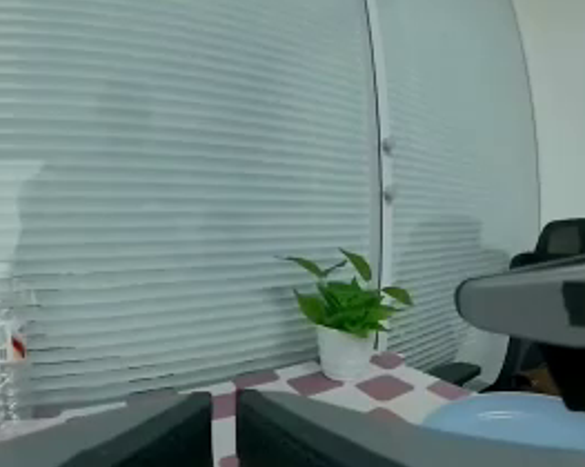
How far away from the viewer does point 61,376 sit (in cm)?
39.0

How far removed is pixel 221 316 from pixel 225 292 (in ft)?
0.14

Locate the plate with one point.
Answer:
[541,428]

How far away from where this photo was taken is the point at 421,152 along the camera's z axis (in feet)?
2.70

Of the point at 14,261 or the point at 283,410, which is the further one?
the point at 14,261

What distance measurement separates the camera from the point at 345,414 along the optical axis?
9.2 centimetres

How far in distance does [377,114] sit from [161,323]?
610 mm

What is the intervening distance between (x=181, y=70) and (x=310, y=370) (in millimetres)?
557

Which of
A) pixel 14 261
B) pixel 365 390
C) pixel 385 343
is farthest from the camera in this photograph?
pixel 385 343

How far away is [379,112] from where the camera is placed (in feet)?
2.36

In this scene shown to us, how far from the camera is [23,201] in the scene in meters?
0.36

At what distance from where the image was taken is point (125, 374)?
17.61 inches

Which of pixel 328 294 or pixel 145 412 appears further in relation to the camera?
pixel 328 294

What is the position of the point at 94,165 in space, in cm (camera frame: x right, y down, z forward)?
(-27.8, -10.0, 41.7)

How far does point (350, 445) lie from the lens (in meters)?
0.07

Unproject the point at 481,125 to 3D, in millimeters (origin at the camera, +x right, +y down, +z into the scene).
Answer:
(618, -342, 1024)

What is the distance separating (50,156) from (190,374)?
15.97 inches

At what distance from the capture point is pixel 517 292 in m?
0.13
